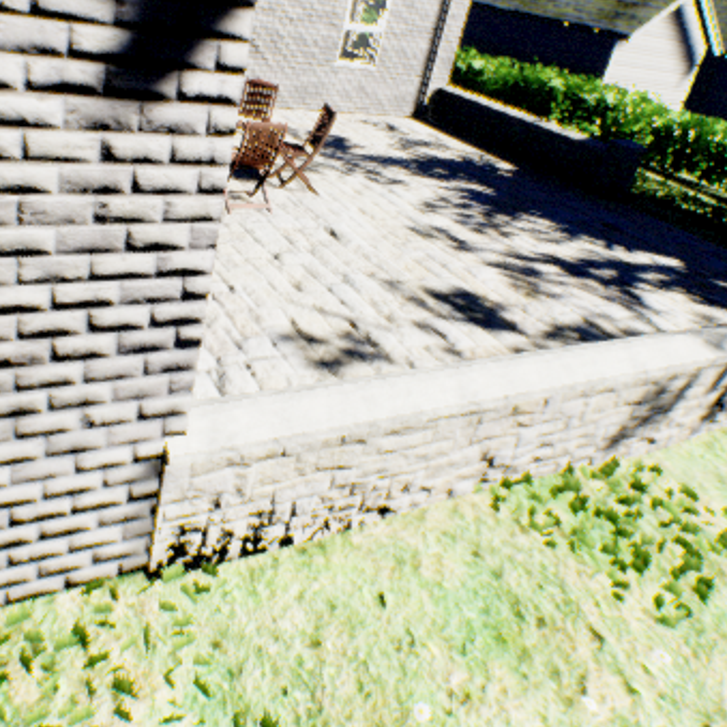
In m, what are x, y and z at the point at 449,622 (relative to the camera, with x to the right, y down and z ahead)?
(0.39, 1.25, 3.83)

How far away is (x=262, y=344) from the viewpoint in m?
5.53

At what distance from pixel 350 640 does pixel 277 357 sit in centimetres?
236

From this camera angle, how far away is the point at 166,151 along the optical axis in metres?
2.32

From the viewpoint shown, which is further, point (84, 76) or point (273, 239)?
point (273, 239)

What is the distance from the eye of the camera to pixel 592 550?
15.0 feet

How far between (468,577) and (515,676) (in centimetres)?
55

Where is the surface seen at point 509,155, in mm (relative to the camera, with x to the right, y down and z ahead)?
(2900, -4268, 13896)

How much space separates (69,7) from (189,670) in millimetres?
2737

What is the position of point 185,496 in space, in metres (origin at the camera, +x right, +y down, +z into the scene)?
(-0.85, 0.61, 3.31)

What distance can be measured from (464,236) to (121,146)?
7.09 metres

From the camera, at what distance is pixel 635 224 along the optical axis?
11318mm

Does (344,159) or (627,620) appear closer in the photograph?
(627,620)

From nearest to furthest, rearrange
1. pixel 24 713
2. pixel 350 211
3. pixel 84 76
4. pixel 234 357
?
pixel 84 76
pixel 24 713
pixel 234 357
pixel 350 211

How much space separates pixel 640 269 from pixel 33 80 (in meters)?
8.74

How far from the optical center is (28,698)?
289 centimetres

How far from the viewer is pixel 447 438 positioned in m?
4.22

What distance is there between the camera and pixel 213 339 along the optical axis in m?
5.39

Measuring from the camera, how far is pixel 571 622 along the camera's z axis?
403 centimetres

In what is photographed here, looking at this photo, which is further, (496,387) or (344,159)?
(344,159)

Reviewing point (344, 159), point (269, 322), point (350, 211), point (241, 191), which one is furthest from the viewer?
point (344, 159)

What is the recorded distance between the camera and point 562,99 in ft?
74.6

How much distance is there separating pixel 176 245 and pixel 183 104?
1.85ft
